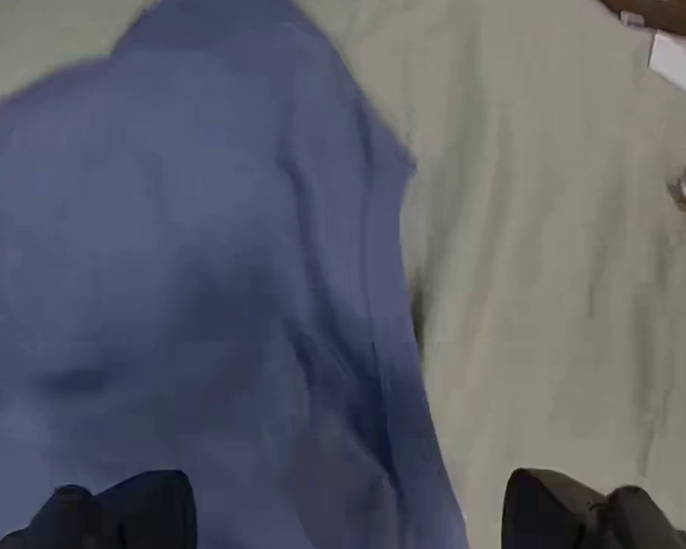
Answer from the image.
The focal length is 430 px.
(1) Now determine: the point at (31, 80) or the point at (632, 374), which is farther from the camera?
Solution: the point at (31, 80)
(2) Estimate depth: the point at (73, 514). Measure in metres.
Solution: 0.062 metres
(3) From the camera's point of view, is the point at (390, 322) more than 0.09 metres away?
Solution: yes
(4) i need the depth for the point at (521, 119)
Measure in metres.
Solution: 0.259 metres
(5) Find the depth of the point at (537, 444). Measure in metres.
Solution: 0.163 metres
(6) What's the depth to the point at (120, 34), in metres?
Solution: 0.365 metres
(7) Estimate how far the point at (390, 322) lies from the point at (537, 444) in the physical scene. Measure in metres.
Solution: 0.084 metres
